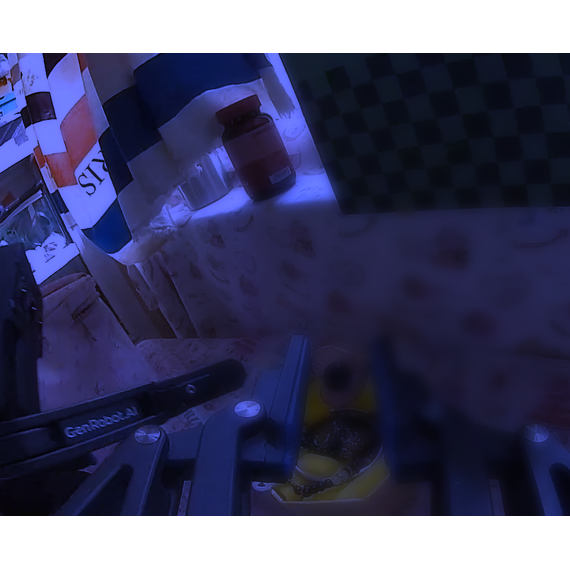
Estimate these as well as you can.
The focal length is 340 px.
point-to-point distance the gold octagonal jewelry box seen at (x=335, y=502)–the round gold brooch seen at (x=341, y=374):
8.8 cm.
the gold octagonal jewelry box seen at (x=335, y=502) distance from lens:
14.9 cm.
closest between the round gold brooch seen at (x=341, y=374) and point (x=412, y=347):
The round gold brooch seen at (x=341, y=374).
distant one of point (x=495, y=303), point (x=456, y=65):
Point (x=495, y=303).
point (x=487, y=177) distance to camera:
13.9 cm.
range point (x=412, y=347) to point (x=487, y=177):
18.3 cm.
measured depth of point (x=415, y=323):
27.5 cm.
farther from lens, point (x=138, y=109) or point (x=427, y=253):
Point (x=138, y=109).
